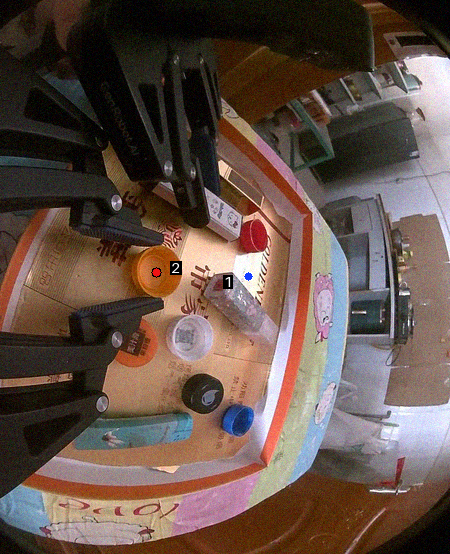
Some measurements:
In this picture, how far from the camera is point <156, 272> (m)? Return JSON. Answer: {"result_m": 0.128}
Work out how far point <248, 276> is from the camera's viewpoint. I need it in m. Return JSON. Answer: {"result_m": 0.191}
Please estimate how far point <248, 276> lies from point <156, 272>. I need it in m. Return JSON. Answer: {"result_m": 0.092}
